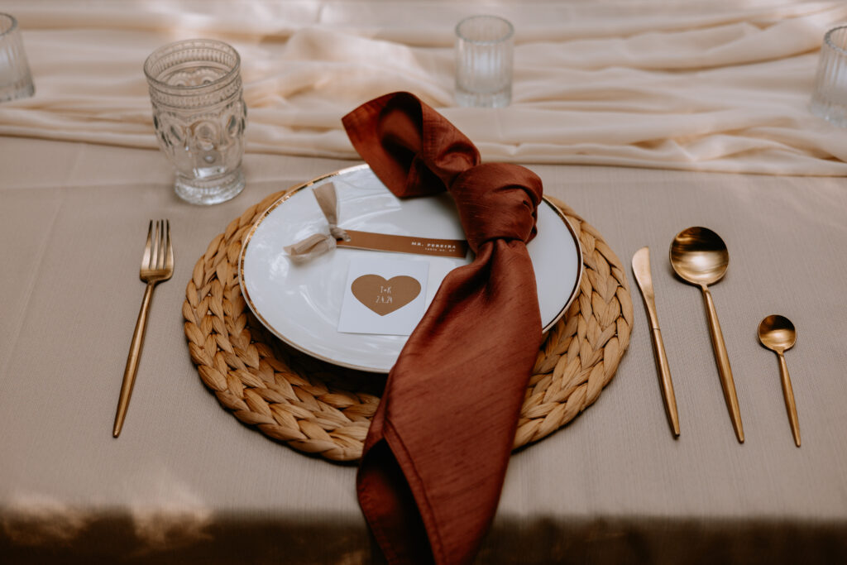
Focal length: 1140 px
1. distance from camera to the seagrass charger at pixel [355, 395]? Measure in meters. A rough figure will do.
~0.82 meters.
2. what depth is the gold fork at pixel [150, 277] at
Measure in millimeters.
~918 millimeters.
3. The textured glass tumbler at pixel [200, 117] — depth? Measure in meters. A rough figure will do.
~0.96 meters.
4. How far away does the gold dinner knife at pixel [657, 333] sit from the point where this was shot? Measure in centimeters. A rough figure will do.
~86 centimeters.
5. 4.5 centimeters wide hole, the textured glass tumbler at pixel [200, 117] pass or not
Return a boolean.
False
